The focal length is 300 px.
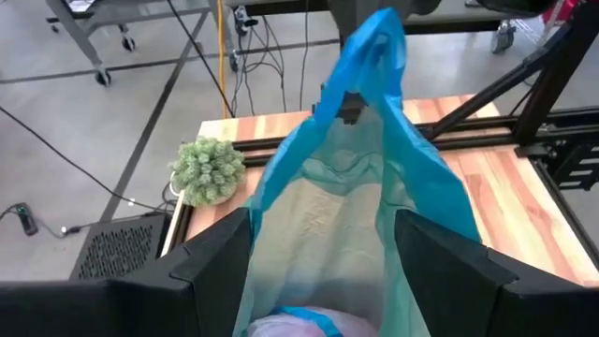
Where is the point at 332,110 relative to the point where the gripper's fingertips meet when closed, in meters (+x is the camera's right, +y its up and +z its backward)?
(0.000, 0.038, 0.012)

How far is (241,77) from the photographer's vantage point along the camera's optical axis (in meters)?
2.404

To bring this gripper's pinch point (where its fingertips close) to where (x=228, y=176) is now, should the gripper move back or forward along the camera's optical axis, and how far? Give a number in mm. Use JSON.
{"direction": "forward", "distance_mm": 480}

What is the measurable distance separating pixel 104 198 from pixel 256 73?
55.16 inches

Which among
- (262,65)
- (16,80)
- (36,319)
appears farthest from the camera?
(16,80)

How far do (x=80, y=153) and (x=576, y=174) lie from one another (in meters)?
2.613

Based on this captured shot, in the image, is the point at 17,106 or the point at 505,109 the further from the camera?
the point at 17,106

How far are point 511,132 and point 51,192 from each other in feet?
7.858

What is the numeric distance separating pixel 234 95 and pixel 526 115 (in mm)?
1989

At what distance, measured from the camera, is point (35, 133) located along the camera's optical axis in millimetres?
2233

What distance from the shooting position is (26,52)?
126.68 inches

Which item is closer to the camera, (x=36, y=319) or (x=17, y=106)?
(x=36, y=319)

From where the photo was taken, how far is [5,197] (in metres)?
1.914

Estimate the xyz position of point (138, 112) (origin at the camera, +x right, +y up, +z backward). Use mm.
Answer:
(-1257, 453, -2324)

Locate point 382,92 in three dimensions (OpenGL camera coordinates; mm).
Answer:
(25, 24, -92)

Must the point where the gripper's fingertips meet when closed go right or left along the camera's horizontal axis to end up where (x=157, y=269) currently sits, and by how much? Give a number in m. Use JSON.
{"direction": "left", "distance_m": 0.040}

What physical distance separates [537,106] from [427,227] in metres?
0.660

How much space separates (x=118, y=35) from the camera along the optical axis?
3.275m

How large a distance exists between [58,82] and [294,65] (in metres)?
2.223

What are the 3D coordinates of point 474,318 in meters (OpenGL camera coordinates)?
(0.038, -0.033, -0.066)

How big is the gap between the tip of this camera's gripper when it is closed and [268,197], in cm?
2.5

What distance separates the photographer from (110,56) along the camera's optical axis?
2.985 meters

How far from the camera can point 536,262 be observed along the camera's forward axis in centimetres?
50.3

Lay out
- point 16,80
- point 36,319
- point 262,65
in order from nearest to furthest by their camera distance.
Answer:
point 36,319 < point 262,65 < point 16,80

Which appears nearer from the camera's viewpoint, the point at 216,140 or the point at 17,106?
the point at 216,140

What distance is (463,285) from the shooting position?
0.069m

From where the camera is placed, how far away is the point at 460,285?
7.1 centimetres
